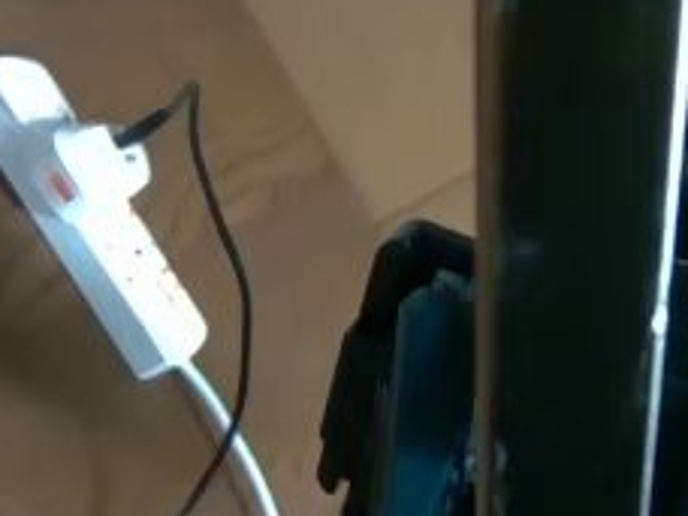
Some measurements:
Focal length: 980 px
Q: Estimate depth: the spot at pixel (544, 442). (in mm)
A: 59 mm
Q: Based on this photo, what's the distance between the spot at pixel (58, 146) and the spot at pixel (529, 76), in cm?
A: 56.4 cm
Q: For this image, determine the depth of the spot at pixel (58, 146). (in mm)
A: 589 mm
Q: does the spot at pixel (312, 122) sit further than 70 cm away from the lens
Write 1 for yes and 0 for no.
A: 1
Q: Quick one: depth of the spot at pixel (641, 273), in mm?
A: 55 mm
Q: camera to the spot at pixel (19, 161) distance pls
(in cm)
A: 61.4 cm
